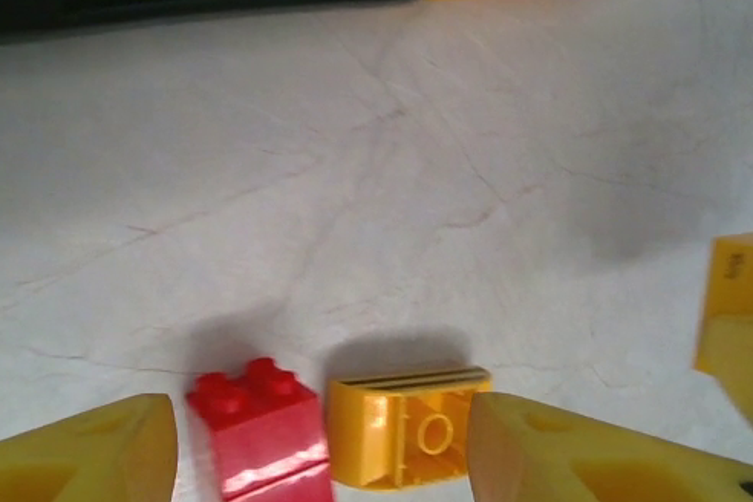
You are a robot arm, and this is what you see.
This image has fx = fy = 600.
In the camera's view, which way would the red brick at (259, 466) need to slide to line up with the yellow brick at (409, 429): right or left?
right
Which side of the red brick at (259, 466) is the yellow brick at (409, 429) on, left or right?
right
